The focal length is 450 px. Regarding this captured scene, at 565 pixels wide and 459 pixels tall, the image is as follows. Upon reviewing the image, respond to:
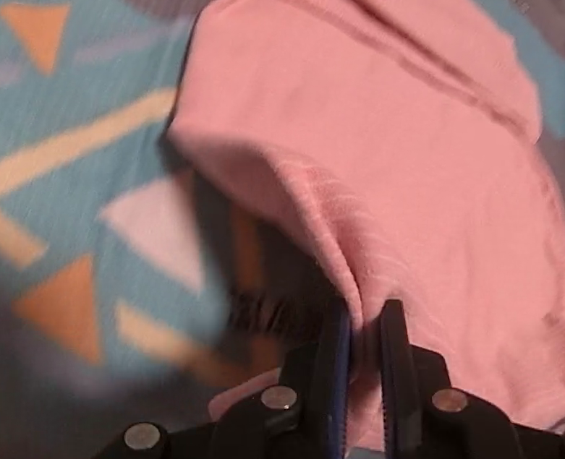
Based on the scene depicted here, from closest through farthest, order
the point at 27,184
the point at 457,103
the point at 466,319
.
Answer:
the point at 27,184 < the point at 466,319 < the point at 457,103

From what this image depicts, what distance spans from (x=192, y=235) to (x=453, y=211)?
0.174m

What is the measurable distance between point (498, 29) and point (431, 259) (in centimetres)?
36.0

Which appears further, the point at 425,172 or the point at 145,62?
the point at 425,172

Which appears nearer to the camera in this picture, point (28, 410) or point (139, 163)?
point (28, 410)

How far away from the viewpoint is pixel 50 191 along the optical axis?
0.139m

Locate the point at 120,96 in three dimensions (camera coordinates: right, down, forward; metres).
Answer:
(-0.065, -0.050, 0.160)

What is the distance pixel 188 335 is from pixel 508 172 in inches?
11.71

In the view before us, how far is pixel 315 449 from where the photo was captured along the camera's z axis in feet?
0.235

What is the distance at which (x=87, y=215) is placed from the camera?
146mm

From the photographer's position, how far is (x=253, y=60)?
0.203 meters

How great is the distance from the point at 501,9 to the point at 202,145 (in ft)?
1.808

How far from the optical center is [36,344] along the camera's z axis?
4.89 inches

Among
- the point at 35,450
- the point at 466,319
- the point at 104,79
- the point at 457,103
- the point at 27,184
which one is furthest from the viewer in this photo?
the point at 457,103

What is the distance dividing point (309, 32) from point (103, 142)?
14.0cm

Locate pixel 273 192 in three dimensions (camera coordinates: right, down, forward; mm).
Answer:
(-3, -12, 146)

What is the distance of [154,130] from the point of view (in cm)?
16.6

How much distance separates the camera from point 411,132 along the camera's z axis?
26.6cm

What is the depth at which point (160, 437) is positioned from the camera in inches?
2.89

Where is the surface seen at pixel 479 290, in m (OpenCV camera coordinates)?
(0.122, 0.040, 0.257)

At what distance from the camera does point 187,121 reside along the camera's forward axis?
6.61 inches

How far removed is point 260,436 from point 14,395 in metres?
0.096

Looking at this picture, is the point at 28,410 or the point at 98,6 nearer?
the point at 28,410
